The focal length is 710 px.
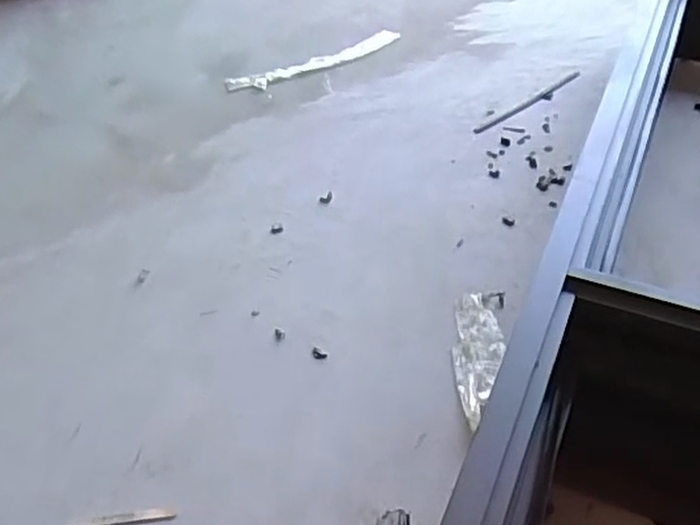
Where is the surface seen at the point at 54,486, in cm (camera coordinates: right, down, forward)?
(-31.4, 23.8, 75.7)

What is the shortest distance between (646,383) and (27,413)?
0.672 m

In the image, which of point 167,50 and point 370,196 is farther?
point 167,50

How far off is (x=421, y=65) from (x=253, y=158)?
17.30 inches

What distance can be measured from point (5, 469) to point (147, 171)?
0.542 metres

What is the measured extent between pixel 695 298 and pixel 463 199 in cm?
35.5

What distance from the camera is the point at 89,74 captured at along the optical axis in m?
1.489

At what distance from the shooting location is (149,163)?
1.181 m

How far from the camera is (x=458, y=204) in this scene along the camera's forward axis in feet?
3.559

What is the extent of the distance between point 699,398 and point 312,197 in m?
0.645

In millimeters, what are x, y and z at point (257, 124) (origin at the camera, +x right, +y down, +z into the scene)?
(-167, -250, 1280)

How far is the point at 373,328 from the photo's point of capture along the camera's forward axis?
909 millimetres

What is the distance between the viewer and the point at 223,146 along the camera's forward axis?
1216 mm

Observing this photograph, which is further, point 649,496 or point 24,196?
point 24,196

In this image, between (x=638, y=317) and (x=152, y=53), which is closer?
(x=638, y=317)

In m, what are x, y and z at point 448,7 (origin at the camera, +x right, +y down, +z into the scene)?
(0.222, -0.576, 1.600)

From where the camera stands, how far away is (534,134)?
1209mm

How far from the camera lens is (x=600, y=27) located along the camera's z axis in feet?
4.850

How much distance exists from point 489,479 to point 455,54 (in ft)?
3.635

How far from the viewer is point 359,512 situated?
28.31 inches

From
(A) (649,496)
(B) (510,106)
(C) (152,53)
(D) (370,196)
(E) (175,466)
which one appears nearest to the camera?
(A) (649,496)

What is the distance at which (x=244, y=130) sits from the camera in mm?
1264

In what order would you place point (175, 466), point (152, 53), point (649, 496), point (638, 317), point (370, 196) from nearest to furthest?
point (638, 317), point (649, 496), point (175, 466), point (370, 196), point (152, 53)
